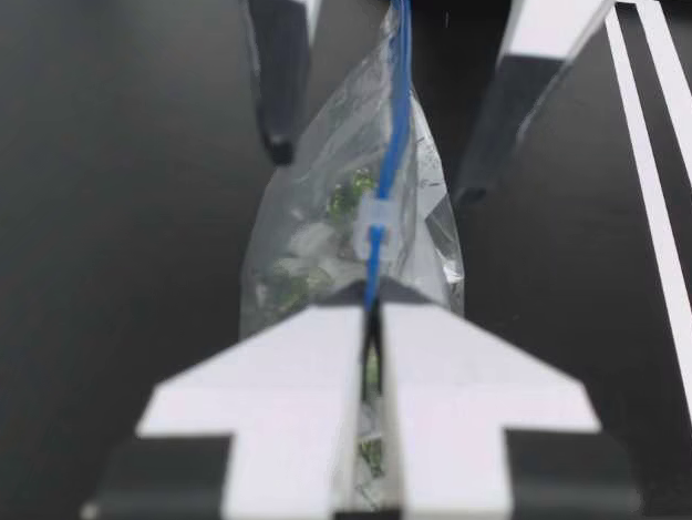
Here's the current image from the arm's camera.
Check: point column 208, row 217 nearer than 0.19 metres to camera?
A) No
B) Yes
A
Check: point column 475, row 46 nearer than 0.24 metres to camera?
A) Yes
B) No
B
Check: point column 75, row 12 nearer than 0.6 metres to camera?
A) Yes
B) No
A
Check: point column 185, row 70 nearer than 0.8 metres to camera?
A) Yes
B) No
A
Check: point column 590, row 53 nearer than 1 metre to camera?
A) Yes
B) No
A
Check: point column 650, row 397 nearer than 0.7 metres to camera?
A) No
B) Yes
B
